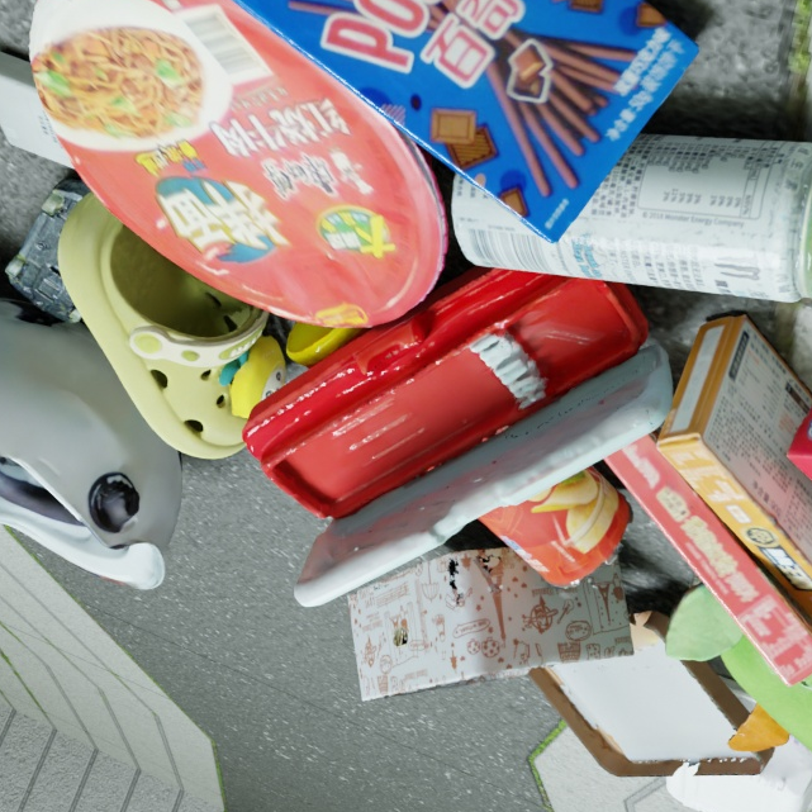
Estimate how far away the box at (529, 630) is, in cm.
79.5
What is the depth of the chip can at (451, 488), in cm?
63.9
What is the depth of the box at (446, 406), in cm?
53.1
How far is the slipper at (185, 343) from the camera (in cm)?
66.5
